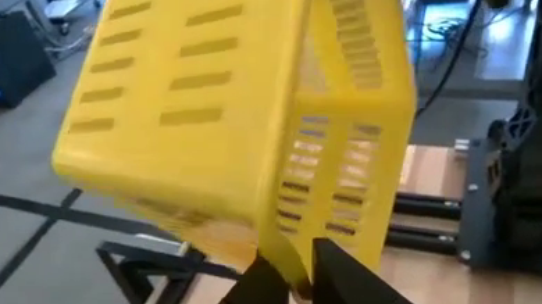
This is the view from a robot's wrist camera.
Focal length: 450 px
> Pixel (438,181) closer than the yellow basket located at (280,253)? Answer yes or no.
No
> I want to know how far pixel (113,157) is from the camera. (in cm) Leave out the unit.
10.5
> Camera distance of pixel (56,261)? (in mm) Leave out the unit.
1887
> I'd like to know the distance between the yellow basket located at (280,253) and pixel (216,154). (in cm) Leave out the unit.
2.4
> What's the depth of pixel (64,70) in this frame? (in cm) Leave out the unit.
361.0
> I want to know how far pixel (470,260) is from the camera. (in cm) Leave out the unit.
49.4
